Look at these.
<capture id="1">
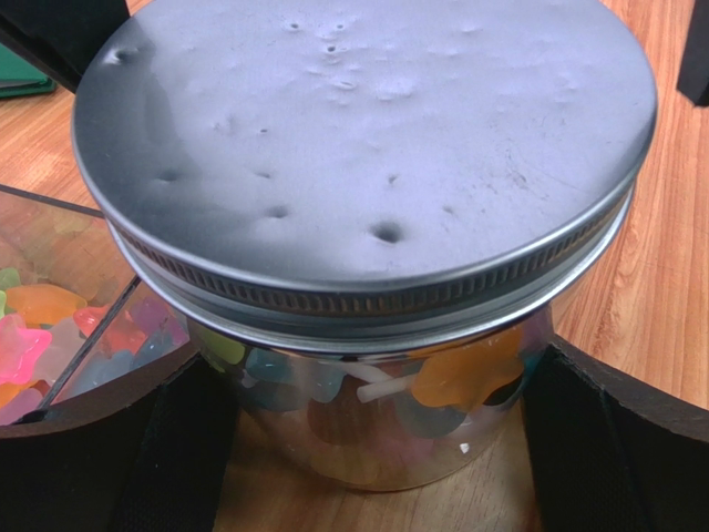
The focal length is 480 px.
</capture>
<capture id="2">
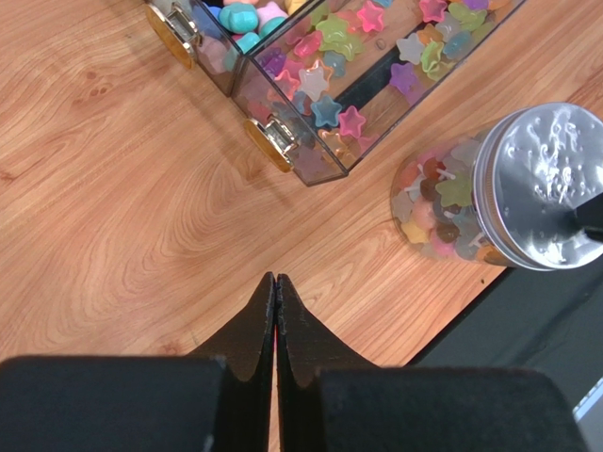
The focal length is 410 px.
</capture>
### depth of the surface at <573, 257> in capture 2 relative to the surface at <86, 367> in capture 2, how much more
The surface at <573, 257> in capture 2 is farther from the camera than the surface at <86, 367> in capture 2 by 17.8 cm.

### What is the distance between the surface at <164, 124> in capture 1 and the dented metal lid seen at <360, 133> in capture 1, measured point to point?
The estimated distance from the dented metal lid seen at <360, 133> in capture 1 to the surface at <164, 124> in capture 1 is 2.6 cm.

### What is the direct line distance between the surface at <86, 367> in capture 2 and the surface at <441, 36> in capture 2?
The 3D distance between the surface at <86, 367> in capture 2 and the surface at <441, 36> in capture 2 comes to 33.3 cm.

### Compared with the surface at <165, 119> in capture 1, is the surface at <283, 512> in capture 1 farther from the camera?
Yes.

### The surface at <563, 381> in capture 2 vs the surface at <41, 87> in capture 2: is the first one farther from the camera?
Yes.

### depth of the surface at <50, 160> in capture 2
Looking through the camera, the surface at <50, 160> in capture 2 is about 23.5 cm away.

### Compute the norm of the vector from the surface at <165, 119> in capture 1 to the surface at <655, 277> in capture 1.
The actual distance between the surface at <165, 119> in capture 1 and the surface at <655, 277> in capture 1 is close to 16.2 cm.

